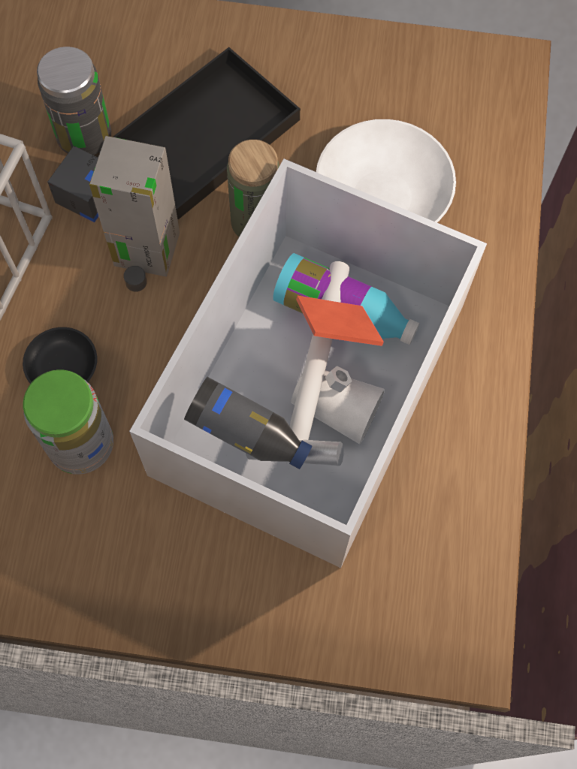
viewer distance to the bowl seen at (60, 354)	1.34 m.
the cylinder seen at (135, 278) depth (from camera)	1.36 m.
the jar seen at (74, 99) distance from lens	1.34 m.
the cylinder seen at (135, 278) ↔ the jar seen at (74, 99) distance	0.24 m.
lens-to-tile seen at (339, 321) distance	1.24 m.
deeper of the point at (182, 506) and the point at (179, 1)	The point at (179, 1).
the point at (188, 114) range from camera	1.48 m.
